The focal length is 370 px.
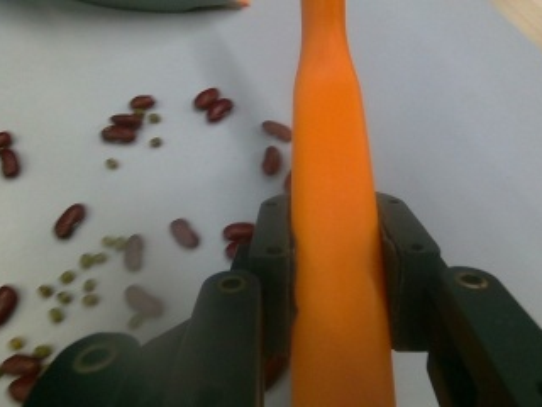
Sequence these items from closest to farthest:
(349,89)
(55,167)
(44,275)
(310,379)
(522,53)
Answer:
(310,379), (349,89), (44,275), (55,167), (522,53)

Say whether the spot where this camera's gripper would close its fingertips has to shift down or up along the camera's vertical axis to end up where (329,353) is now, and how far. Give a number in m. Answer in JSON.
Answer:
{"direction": "down", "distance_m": 0.024}

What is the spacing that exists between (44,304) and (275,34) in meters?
0.184

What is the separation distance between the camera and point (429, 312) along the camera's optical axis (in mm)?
73

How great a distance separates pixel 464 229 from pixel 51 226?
18.2cm

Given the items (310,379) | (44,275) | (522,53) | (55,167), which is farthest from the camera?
(522,53)

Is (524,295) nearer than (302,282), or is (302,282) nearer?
(302,282)

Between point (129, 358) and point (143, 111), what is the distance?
0.495 ft

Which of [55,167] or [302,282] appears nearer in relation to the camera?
[302,282]

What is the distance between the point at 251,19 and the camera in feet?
0.751

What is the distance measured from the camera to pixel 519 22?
28.2cm

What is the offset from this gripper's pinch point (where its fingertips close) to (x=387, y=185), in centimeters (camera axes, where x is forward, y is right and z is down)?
(6.6, 4.0, -1.5)

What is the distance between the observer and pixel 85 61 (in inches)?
7.89

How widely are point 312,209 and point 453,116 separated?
158mm

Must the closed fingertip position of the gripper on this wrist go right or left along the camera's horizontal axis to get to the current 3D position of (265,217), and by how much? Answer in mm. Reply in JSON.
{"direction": "left", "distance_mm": 18}

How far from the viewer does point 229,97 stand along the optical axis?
19.7 centimetres

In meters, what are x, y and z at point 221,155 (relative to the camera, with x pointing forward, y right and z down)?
(0.178, -0.024, -0.023)

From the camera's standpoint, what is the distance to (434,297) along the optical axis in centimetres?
6.9

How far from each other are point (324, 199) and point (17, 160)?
0.485 ft

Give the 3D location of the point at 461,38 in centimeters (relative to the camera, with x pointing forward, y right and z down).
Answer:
(23.7, 12.8, -11.1)

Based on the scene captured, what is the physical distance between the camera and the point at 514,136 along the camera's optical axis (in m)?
0.199

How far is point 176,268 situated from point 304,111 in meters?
0.084

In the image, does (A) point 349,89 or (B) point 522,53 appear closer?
(A) point 349,89

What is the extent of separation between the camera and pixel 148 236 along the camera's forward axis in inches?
6.14

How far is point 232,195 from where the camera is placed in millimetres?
168

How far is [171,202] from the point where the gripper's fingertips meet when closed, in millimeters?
81

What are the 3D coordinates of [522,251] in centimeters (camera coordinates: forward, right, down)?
(16.5, 11.9, 2.3)
